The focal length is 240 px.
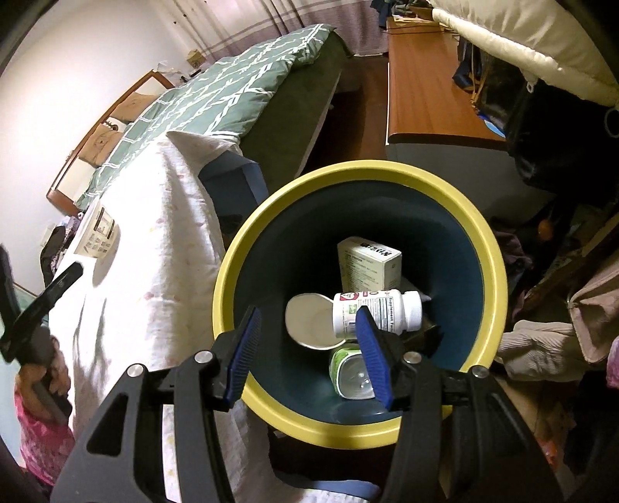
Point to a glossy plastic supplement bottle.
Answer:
[377, 311]

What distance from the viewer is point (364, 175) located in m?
0.205

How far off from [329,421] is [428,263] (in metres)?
0.188

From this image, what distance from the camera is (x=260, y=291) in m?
0.232

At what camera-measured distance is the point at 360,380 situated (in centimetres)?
19.3

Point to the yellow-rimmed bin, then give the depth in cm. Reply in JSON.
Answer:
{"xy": [499, 271], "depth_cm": 11.8}

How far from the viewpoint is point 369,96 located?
1.481 meters

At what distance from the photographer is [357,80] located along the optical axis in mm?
1671

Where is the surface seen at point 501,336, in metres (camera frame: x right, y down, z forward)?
(0.117, 0.050, 0.101)

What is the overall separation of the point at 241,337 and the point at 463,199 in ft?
0.575

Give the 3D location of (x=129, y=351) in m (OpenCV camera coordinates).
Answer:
(-0.150, 0.083, 0.146)

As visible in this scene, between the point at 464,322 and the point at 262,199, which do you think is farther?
the point at 262,199

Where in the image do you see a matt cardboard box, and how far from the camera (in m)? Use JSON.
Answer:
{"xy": [367, 267], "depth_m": 0.240}

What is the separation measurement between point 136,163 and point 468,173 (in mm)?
618

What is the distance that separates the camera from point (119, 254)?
0.725 feet

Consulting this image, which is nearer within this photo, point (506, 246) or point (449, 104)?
point (449, 104)

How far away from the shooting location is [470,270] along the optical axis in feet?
0.503

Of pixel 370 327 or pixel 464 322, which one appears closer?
pixel 370 327

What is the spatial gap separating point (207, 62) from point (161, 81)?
2.194 ft

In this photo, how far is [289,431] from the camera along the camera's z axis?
0.123 metres
